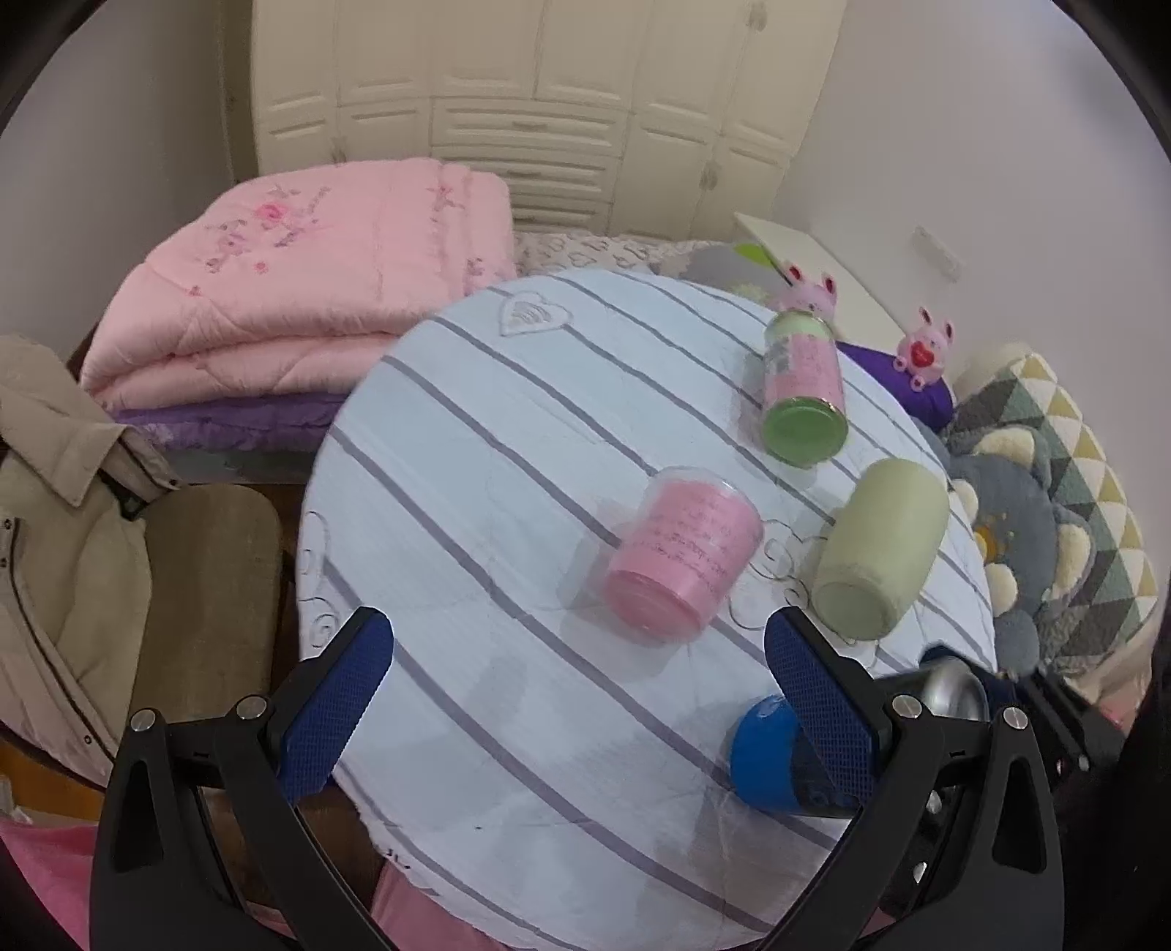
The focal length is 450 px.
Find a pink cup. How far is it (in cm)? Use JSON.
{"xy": [697, 532], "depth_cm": 19.9}
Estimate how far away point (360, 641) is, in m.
0.091
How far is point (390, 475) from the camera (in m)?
0.251
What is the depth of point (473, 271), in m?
0.843
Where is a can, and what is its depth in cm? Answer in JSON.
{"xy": [803, 418], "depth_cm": 27.8}
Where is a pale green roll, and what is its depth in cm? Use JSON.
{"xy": [888, 532], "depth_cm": 20.8}
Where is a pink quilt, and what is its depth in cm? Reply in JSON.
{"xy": [302, 272], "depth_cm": 62.5}
